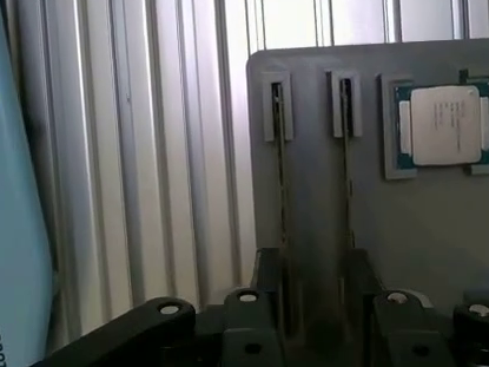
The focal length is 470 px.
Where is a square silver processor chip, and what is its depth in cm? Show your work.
Pixel: (444, 112)
Edges: (401, 127), (482, 124)
Size in the image = √((482 - 401)² + (127 - 124)²) = 81 px
Real size ≈ 4.4 cm
Distance from the camera = focal length × real size / size in the image = 470 × 4.4 / 81 = 25.5 cm
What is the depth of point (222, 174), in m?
0.27
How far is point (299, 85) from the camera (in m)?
0.26
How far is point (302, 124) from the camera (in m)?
0.26
